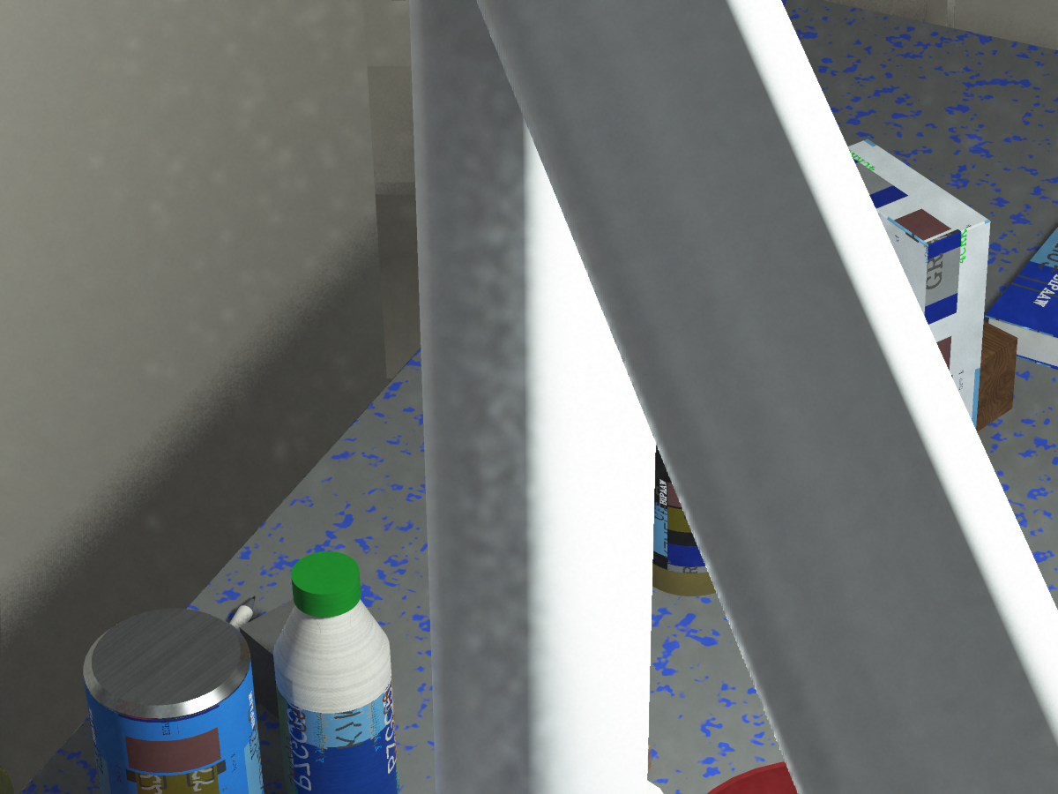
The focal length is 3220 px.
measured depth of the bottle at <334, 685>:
1.4 m.
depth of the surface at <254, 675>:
1.6 m.
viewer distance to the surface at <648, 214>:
0.8 m.
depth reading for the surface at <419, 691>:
1.6 m.
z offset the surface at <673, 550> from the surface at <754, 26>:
0.8 m.
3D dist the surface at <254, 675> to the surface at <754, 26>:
0.8 m.
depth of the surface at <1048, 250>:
1.8 m.
